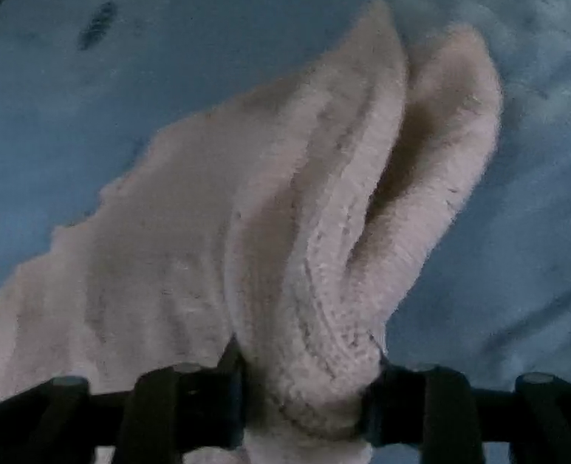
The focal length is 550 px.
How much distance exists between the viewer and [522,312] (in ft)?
0.646

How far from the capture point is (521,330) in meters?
0.195

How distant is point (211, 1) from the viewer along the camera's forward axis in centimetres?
37.7

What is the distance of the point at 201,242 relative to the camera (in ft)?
0.885

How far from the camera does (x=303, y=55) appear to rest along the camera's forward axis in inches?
11.98

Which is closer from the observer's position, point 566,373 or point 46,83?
point 566,373

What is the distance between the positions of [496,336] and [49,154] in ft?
1.236

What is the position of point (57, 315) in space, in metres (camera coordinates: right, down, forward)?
(-0.144, 0.053, 0.323)

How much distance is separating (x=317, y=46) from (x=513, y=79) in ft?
0.385

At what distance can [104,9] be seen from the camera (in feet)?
1.503

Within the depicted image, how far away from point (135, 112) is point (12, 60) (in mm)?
255

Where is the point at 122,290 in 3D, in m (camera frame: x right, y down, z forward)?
(-0.089, 0.032, 0.290)

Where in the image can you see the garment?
[332,230]

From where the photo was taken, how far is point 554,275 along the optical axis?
0.195 metres

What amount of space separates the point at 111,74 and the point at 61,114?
63 millimetres

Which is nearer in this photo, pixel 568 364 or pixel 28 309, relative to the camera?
pixel 568 364

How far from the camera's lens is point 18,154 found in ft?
1.512
